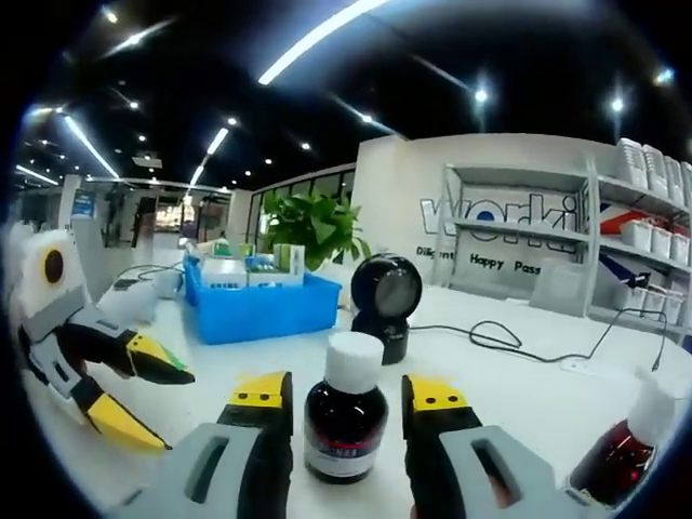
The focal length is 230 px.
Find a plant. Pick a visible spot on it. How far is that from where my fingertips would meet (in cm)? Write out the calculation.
Where the fingertips would meet: pixel (374, 360), depth ≈ 12.8 cm
Plant: pixel (318, 222), depth ≈ 59.3 cm
Ahead = object depth - fingertip depth = 59.3 - 12.8 = 46.5 cm
Right of the fingertips ≈ -11.0 cm
Down from the fingertips ≈ -17.4 cm
Distance = √(ahead² + right² + down²) = √(46.5² + (-11.0)² + (-17.4)²) = 50.9 cm
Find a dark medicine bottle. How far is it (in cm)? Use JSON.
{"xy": [347, 410], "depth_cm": 9.3}
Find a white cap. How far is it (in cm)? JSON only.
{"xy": [354, 351], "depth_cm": 9.9}
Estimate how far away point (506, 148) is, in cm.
202.1
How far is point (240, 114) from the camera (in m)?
2.78
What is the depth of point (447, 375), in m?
0.25
